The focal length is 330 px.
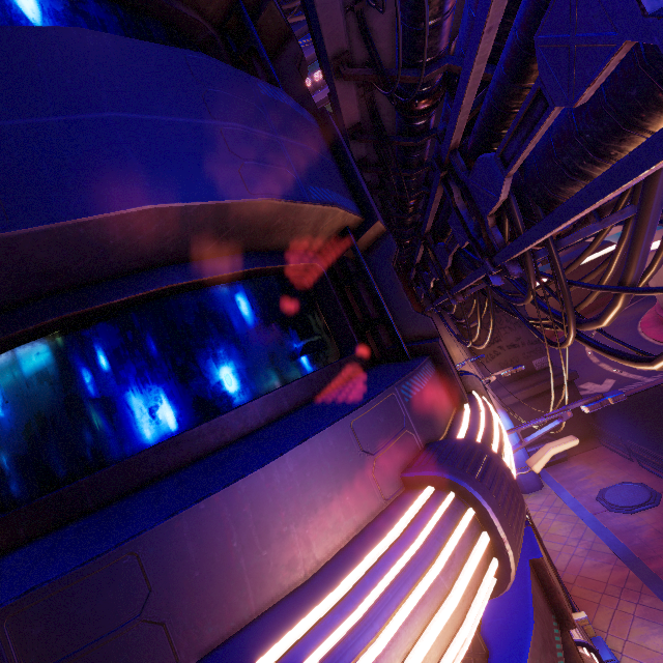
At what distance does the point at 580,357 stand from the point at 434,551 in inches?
1654

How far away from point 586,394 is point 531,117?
29.4m

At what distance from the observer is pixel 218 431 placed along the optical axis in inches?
91.9

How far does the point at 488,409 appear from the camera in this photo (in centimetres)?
345

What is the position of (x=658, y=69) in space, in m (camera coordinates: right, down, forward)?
(2.51, -2.01, 2.55)

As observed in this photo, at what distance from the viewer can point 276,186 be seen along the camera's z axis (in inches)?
103

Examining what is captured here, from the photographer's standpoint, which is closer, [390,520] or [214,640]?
[214,640]

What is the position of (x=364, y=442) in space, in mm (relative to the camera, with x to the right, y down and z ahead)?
(225, 766, 2281)

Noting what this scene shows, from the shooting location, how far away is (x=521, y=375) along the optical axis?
2075 cm

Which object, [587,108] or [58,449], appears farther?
[587,108]

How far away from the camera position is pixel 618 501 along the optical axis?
13.9m

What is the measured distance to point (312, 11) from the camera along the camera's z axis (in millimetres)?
5086

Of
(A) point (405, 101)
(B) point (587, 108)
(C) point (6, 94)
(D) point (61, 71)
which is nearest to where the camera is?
(C) point (6, 94)

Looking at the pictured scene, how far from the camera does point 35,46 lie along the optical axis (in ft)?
6.59

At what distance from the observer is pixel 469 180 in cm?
558

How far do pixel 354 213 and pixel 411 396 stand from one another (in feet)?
6.50

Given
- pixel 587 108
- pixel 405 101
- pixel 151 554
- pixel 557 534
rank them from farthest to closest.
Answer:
pixel 557 534, pixel 405 101, pixel 587 108, pixel 151 554

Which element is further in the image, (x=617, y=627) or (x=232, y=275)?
(x=617, y=627)

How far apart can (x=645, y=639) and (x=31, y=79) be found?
1596 centimetres

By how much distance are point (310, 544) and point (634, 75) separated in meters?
4.29

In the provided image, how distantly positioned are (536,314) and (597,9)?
56.6m

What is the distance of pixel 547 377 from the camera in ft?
66.0

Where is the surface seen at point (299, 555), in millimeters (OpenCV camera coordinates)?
(-176, 1247, 1844)
